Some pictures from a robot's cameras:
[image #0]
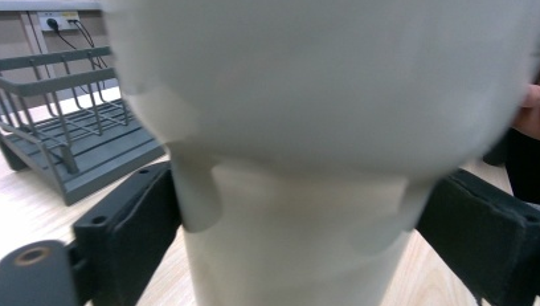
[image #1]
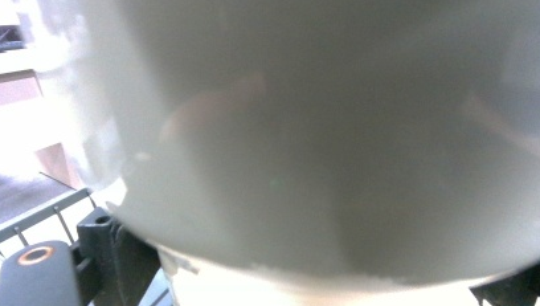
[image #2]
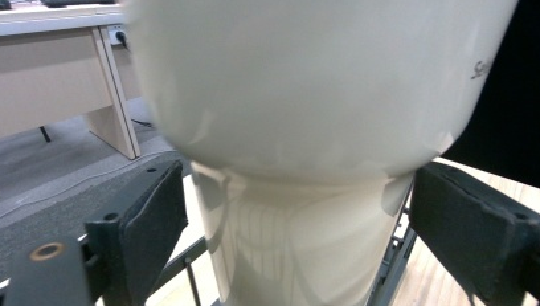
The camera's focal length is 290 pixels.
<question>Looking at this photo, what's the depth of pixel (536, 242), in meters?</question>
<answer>~0.061 metres</answer>
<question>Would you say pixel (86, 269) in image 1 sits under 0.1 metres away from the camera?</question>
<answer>yes</answer>
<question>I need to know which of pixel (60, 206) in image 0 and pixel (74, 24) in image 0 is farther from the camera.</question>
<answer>pixel (74, 24) in image 0</answer>
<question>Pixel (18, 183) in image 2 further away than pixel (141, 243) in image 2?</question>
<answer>yes</answer>
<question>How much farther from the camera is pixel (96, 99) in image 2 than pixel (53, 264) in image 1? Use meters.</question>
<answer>1.327 metres</answer>
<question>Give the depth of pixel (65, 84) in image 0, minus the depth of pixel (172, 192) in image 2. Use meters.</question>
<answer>0.128 metres</answer>
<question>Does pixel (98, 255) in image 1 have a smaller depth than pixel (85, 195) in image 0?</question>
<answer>yes</answer>
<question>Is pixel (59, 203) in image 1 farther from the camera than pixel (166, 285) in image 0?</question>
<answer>yes</answer>
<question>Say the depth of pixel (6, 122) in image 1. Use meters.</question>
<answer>~1.280 metres</answer>
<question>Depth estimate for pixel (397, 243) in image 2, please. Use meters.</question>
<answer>~0.276 metres</answer>
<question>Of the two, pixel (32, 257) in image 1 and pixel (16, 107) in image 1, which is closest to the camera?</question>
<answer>pixel (32, 257) in image 1</answer>
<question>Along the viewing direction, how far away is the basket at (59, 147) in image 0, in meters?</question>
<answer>~0.244 metres</answer>
